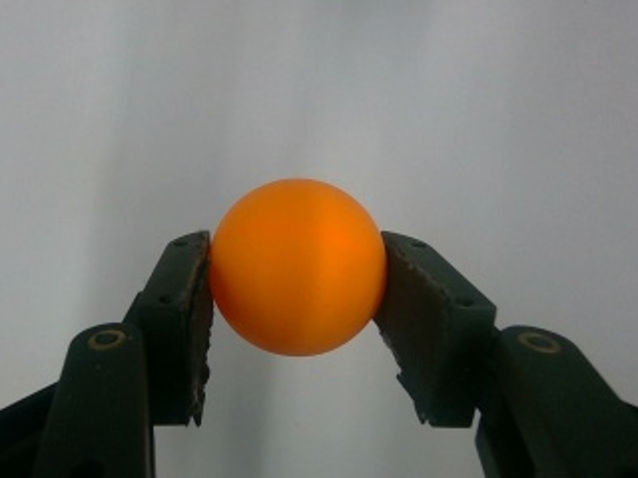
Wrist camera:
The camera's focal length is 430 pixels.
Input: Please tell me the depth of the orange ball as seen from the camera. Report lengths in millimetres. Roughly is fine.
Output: 76
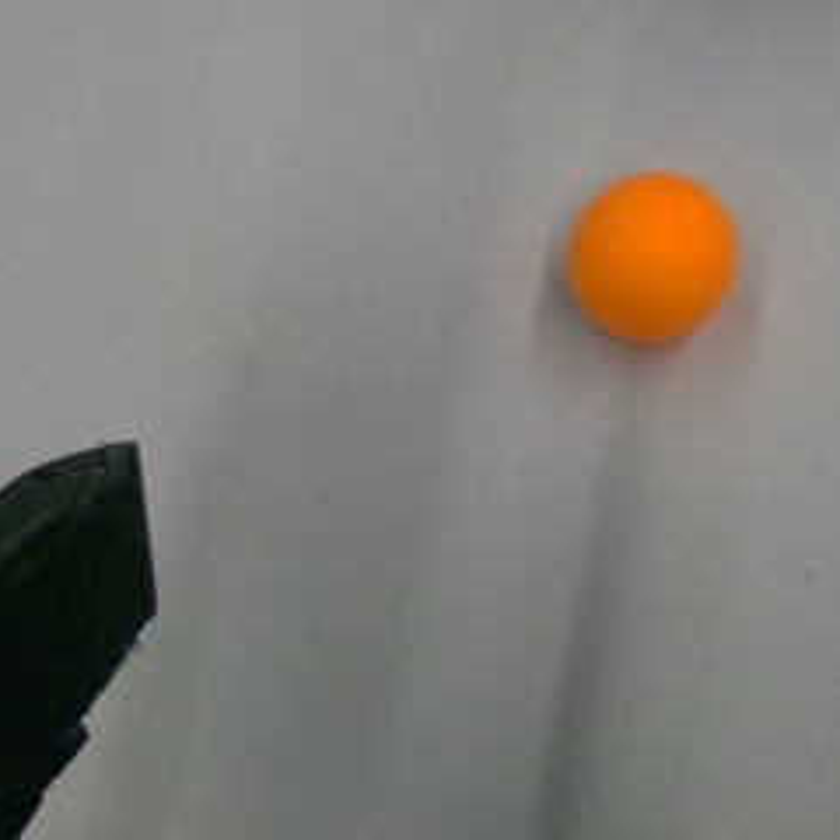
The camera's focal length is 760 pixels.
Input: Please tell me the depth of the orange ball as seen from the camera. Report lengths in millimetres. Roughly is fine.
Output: 170
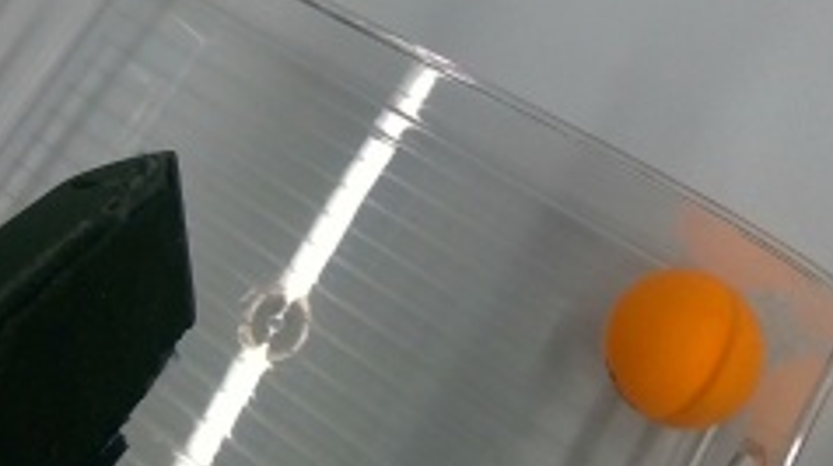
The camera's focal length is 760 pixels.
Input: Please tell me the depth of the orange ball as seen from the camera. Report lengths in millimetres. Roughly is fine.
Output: 181
